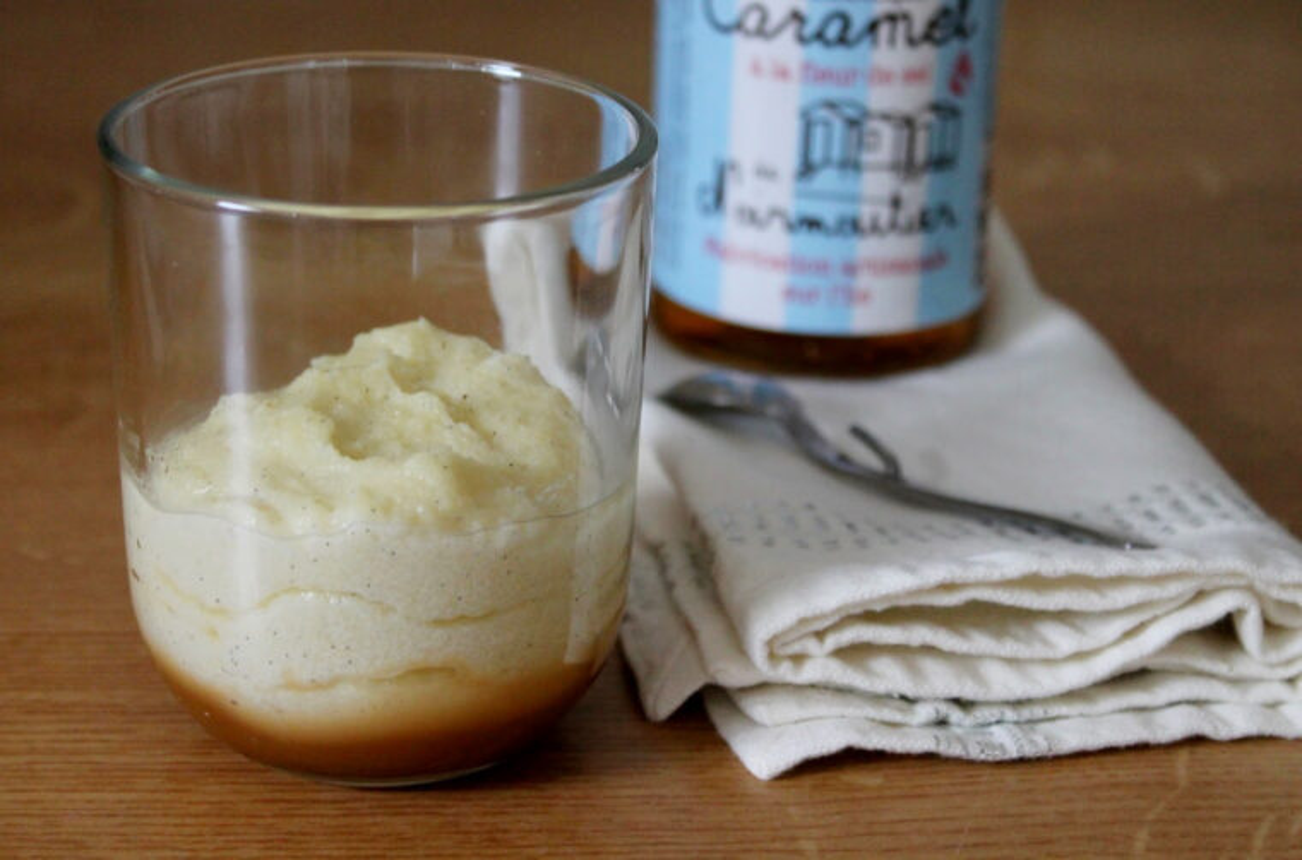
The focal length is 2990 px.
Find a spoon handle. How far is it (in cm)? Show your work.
Pixel: (936, 499)
Opposite edges: (792, 437), (1152, 547)
Size in the image = sqrt((1152 - 792)**2 + (547 - 437)**2) = 376 px
Physical size ~ 6.5 cm
Distance from the camera = focal length * physical size / size in the image = 2990 * 6.5 / 376 = 51.7 cm
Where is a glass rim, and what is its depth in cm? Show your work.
Pixel: (379, 211)
Opposite edges: (96, 139), (656, 139)
Size in the image = 656 - 96 = 560 px
Physical size ~ 8.0 cm
Distance from the camera = focal length * physical size / size in the image = 2990 * 8.0 / 560 = 42.7 cm
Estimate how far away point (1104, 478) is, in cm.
52.7
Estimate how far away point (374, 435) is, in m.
0.434
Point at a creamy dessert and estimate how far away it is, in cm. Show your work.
Pixel: (381, 561)
Opposite edges: (134, 602), (631, 516)
Size in the image = sqrt((631 - 134)**2 + (602 - 516)**2) = 504 px
Physical size ~ 7.3 cm
Distance from the camera = focal length * physical size / size in the image = 2990 * 7.3 / 504 = 43.3 cm
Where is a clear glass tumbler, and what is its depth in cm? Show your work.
Pixel: (377, 398)
Opposite edges: (377, 59), (377, 783)
Size in the image = 783 - 59 = 724 px
Physical size ~ 10.6 cm
Distance from the camera = focal length * physical size / size in the image = 2990 * 10.6 / 724 = 43.8 cm
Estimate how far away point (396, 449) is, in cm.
43.1
